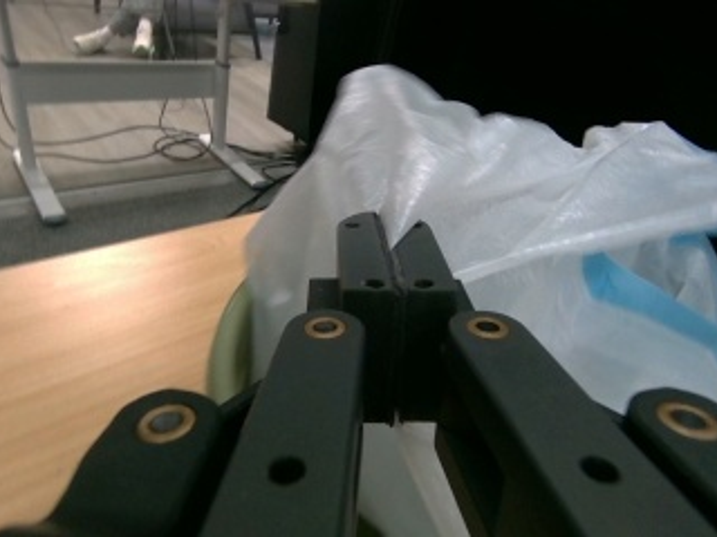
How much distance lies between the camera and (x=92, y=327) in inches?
16.48

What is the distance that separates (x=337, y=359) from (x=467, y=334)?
0.021 meters

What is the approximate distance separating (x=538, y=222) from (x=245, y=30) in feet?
12.524

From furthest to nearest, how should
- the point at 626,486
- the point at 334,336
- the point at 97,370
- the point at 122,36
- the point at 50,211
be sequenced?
the point at 122,36
the point at 50,211
the point at 97,370
the point at 334,336
the point at 626,486

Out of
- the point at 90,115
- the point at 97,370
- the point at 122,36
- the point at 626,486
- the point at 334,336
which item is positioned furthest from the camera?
the point at 122,36

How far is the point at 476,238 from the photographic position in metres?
0.133

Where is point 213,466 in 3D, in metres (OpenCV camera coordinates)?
(-0.017, 0.024, 0.057)

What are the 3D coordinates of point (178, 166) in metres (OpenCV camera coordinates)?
(-0.742, -0.420, 1.975)

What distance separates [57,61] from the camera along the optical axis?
5.123 ft

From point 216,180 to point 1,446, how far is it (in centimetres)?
173.4

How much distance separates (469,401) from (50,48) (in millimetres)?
3417

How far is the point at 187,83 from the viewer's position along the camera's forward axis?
6.236 feet

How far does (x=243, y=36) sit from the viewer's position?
3.621m

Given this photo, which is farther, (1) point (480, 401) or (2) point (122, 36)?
(2) point (122, 36)

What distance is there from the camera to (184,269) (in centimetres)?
51.0

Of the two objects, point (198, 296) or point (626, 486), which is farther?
point (198, 296)

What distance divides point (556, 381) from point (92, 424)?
1.218ft

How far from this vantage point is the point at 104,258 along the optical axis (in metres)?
0.497

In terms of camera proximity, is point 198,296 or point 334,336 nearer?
point 334,336

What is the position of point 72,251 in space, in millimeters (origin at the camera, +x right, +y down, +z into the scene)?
(-854, -50, 1423)

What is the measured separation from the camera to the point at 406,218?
0.395 ft

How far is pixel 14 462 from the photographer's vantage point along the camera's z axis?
1.028ft

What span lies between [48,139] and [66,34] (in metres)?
1.503
